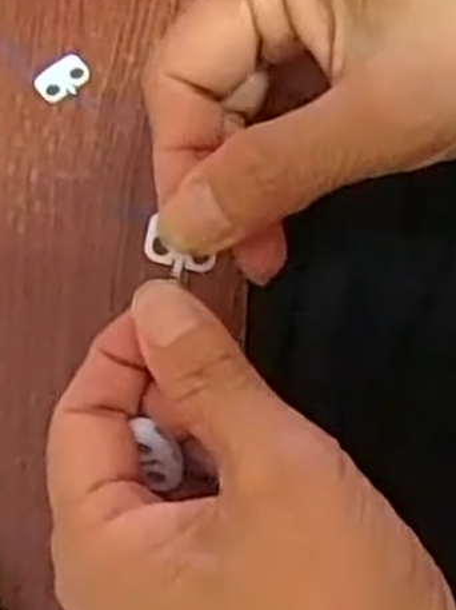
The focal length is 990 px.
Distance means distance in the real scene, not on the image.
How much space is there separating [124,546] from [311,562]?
0.134ft

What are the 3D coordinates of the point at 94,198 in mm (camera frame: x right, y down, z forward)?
(-45, -36, 330)

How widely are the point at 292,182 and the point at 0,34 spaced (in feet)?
0.558

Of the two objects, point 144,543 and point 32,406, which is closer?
point 144,543

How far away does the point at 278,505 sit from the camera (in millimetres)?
204

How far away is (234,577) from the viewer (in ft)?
0.670

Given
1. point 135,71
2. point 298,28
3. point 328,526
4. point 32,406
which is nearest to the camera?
point 328,526

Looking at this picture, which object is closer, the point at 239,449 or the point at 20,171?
the point at 239,449

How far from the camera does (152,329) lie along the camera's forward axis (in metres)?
0.239

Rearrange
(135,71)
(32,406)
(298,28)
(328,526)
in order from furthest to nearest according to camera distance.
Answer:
(135,71)
(32,406)
(298,28)
(328,526)

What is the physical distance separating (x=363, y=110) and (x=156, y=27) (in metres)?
0.152

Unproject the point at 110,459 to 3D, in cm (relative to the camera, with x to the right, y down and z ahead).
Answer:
(-2.8, 3.6, 23.4)

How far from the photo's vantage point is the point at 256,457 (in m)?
0.208

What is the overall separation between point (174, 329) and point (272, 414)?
0.036 meters

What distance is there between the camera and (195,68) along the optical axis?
0.238 metres

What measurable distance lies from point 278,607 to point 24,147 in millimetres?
192

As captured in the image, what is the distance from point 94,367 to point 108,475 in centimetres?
2.9

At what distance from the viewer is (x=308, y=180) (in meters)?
0.223

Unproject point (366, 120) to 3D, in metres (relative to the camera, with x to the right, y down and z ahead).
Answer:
(0.031, -0.041, 0.218)

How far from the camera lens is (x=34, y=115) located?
1.103 ft

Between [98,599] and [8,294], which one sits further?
[8,294]

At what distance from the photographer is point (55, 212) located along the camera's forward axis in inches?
12.94

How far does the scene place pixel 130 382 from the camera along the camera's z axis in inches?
9.75
